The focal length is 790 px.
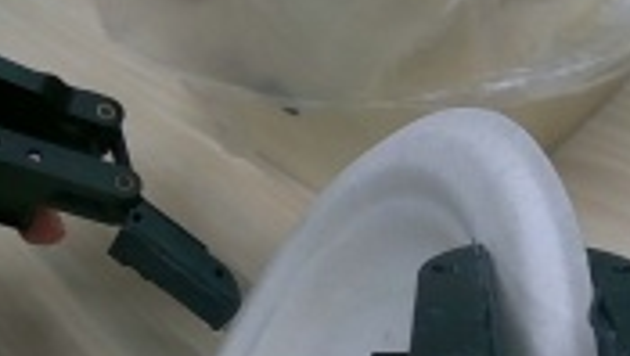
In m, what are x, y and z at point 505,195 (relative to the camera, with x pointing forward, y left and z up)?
(0.112, -0.028, -0.003)

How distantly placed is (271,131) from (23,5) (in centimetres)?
26.1

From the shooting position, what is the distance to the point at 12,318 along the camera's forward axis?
0.298 meters

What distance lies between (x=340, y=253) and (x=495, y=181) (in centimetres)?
8.1

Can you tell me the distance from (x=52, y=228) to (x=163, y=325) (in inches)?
2.00

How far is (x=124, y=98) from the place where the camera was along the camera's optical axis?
0.389 meters

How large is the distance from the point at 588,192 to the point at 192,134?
17.3cm

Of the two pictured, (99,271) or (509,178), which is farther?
(99,271)

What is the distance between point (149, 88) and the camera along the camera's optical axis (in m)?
0.390

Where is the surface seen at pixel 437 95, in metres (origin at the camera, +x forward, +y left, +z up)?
(0.215, -0.034, 0.022)

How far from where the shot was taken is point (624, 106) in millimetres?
285

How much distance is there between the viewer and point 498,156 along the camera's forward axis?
0.417 ft

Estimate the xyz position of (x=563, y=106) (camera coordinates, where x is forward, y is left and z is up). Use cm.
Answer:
(26.1, -8.5, 2.5)

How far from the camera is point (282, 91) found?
236 millimetres

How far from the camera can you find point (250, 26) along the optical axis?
0.226m

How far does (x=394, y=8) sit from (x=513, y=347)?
0.132m

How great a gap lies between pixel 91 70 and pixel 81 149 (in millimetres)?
190

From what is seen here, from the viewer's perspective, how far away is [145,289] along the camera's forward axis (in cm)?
28.9

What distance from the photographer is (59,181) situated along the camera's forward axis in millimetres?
221
